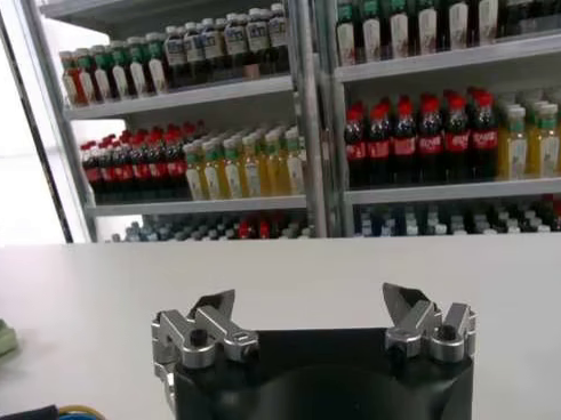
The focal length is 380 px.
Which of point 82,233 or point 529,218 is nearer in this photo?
point 529,218

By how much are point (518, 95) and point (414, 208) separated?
481 mm

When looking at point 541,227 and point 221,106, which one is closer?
point 541,227

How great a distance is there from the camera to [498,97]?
46.25 inches

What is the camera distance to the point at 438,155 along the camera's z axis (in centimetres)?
105.2

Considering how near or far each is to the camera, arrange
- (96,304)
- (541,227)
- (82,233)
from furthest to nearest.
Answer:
(82,233), (541,227), (96,304)

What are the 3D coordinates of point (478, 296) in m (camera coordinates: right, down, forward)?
(0.230, 0.100, 0.426)

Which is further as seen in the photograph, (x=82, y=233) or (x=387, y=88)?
(x=82, y=233)

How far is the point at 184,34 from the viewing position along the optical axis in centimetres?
123.4

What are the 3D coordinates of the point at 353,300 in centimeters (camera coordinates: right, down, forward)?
(9.0, 11.2, 46.1)

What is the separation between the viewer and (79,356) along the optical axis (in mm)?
447

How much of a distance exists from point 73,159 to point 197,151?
4.329ft

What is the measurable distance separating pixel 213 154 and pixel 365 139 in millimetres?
498

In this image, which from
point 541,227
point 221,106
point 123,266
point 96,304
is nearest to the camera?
point 96,304

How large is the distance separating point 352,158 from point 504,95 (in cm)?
56.6

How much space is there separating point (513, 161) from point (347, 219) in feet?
1.606

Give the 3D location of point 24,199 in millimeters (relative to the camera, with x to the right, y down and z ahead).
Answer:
(-1630, -69, 2493)

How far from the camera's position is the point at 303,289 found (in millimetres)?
504

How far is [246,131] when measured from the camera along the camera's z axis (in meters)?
1.369

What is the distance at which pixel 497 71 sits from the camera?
4.006 feet

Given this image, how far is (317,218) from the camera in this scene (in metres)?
1.095

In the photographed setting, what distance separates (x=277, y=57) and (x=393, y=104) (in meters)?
0.452

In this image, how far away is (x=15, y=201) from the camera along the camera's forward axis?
252.3 centimetres
